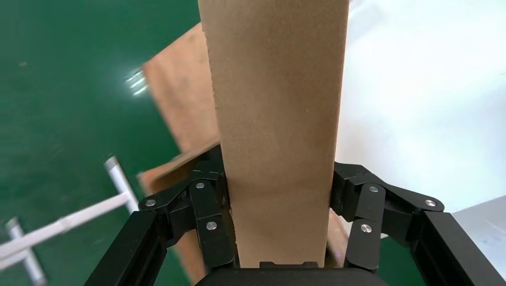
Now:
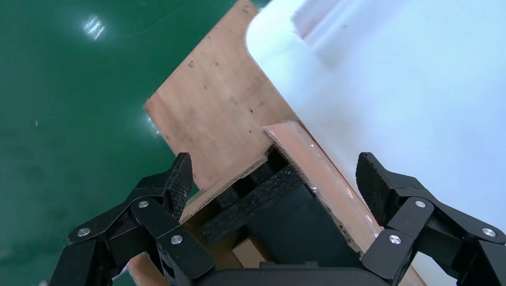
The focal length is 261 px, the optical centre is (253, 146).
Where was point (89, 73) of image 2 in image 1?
[113, 11]
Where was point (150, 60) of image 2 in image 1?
[173, 12]
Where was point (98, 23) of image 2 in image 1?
out of view
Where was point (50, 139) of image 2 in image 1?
[67, 64]
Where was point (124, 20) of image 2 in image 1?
out of view
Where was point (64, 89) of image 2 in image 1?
[87, 20]
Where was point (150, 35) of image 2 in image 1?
out of view
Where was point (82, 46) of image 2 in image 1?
out of view
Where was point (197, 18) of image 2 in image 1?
out of view
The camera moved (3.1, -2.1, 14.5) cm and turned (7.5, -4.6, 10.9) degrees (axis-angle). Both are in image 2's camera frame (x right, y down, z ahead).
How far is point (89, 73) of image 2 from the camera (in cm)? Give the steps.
In image 1: (113, 11)
Lens distortion: small
With the camera's turn undone = (113, 11) rotated by (-7.5, 4.6, -10.9) degrees = (127, 80)
Parallax in x = 127 - 89 = 38 px
Pixels from centre = 127 - 253 = -126 px
Depth = (focal length · move right - pixels from centre · move ahead) / parallax = (261 · 3.1 - (-126) · 14.5) / 38 = (809.1 - (-1827)) / 38 = 2636.1 / 38 = 69.4 cm
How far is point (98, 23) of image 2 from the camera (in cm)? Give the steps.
In image 1: out of view, so can't triangulate
Estimated depth ≈ 66.4 cm
